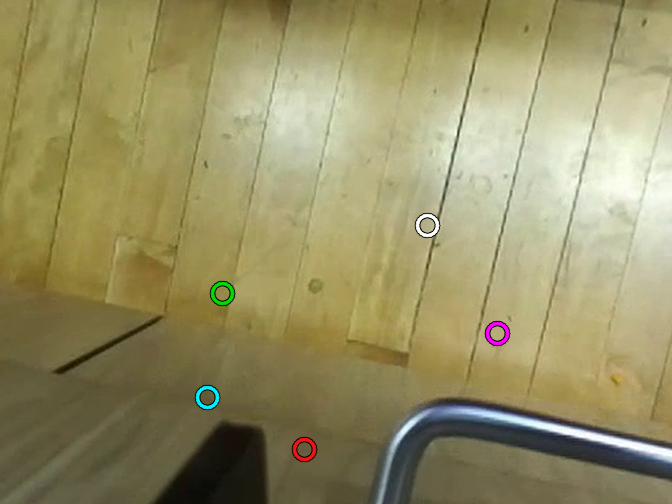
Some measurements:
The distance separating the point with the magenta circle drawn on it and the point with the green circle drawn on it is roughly 25.8 cm.
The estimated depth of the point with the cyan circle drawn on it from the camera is 58.4 cm.
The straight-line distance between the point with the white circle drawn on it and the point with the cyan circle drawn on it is 38.7 cm.
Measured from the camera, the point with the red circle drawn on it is 24.5 cm away.
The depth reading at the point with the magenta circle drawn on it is 92.0 cm.
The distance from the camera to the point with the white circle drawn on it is 92.0 cm.
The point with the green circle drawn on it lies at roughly 93.1 cm from the camera.
